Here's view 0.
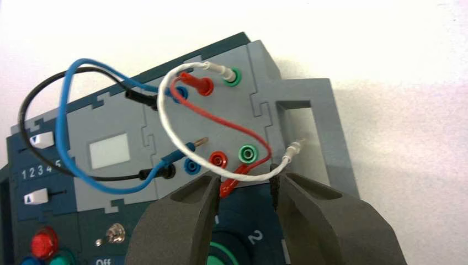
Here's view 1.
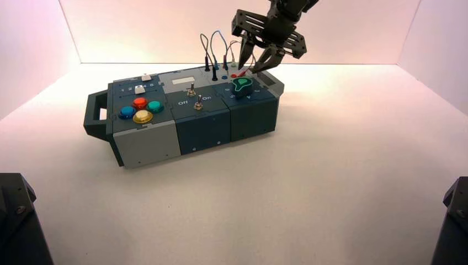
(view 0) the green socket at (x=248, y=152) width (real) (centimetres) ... 1.3
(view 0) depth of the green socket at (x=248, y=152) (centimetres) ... 16.1
